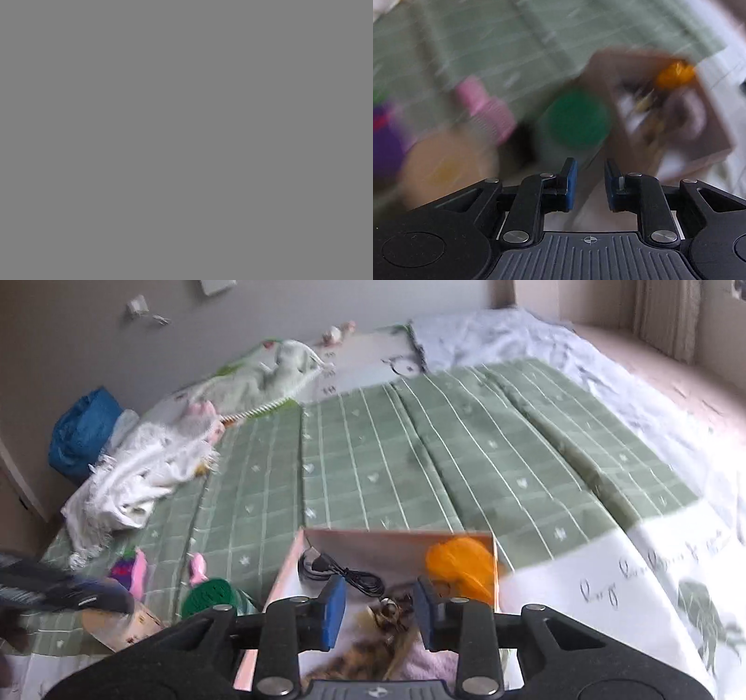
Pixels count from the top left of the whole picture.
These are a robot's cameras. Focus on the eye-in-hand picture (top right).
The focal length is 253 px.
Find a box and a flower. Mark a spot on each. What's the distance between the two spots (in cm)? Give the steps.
Box: at (716, 136), depth ≈ 38.3 cm
Flower: at (675, 76), depth ≈ 41.9 cm
Offset in the image plane ≈ 12.1 cm
Depth offset = 41.9 - 38.3 = 3.6 cm
Distance = √(offset in the image plane² + depth offset²) = √(12.1² + 3.6²) = 12.6 cm
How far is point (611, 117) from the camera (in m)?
0.333
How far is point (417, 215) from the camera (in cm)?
6.0
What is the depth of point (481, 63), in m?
0.338
